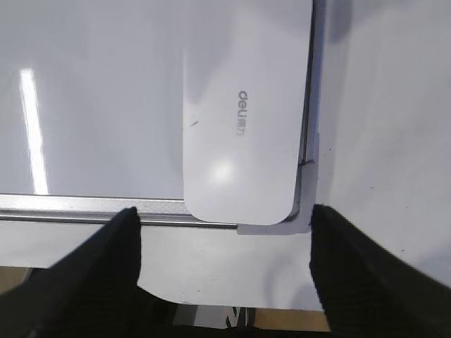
- How far sideways, vertically and forward or back is the eraser at 243,120 from the tool tip in cm? A rough figure will do.
- 1 cm right; 2 cm up; 7 cm forward.
